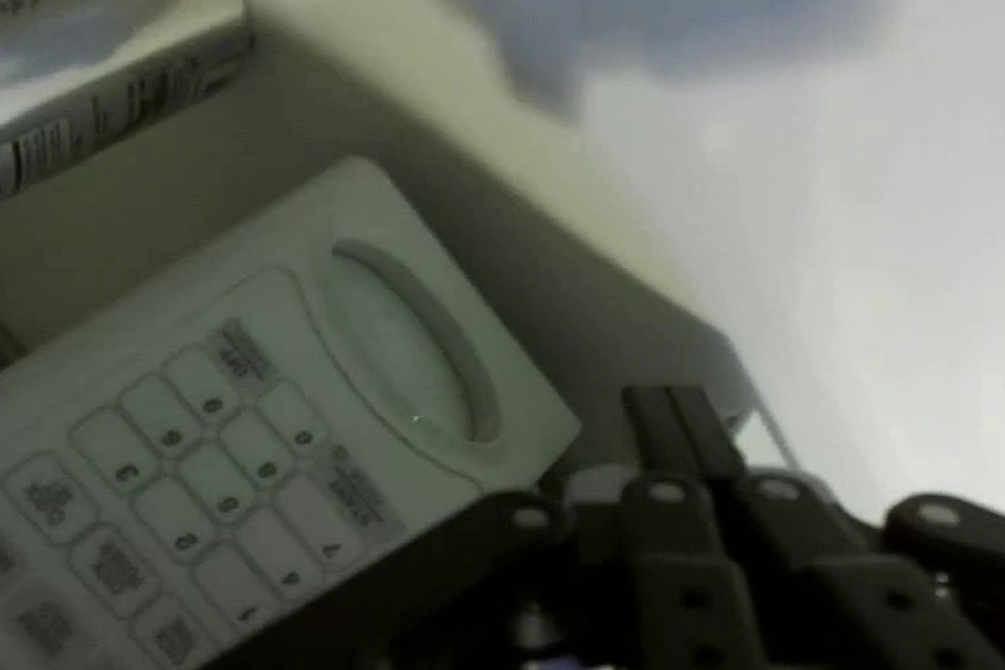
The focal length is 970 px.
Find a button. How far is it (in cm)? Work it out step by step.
Position in the image: (42, 489)
Opposite edges: (23, 464), (78, 534)
Size in the image = sqrt((78 - 23)^2 + (534 - 464)^2) = 89 px
Physical size ≈ 1.7 cm
Distance from the camera = focal length * physical size / size in the image = 970 * 1.7 / 89 = 18.5 cm
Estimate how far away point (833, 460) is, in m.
0.250
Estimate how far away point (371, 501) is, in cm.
21.7
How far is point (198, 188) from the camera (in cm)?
34.2
